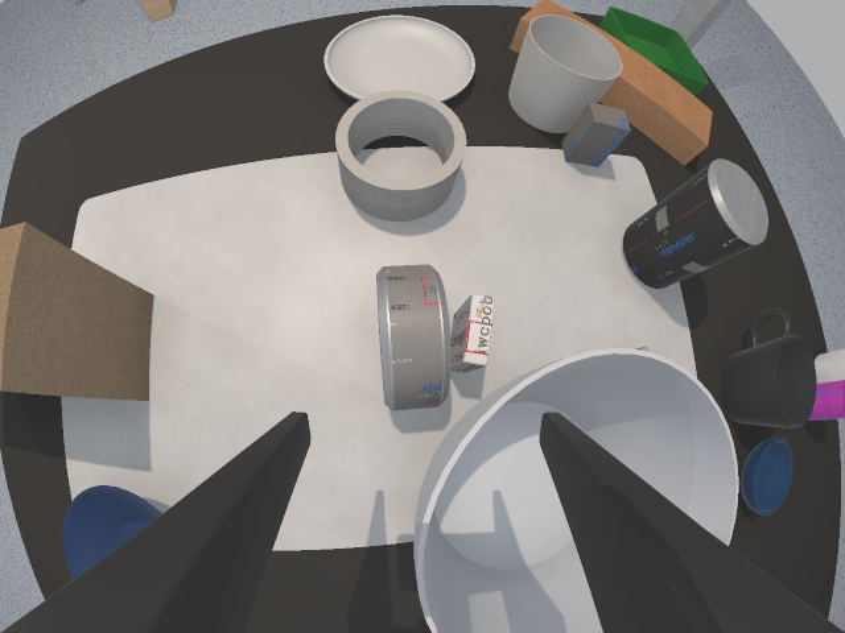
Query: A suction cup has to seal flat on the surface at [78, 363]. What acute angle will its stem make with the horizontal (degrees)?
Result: 0
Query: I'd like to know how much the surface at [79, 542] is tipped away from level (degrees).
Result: 47
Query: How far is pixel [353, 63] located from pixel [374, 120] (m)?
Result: 0.107
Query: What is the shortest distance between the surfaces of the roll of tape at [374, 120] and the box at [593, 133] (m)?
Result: 0.107
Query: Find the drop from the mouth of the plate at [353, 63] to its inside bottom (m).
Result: 0.014
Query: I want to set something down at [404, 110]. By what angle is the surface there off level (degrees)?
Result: 90
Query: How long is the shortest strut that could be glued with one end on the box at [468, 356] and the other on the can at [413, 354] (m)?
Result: 0.010
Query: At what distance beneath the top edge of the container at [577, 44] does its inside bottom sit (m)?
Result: 0.082
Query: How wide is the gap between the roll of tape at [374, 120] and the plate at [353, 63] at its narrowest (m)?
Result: 0.013
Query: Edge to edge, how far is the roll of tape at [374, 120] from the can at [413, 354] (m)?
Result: 0.053
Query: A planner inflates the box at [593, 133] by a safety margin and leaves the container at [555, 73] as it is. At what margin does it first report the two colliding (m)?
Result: 0.008
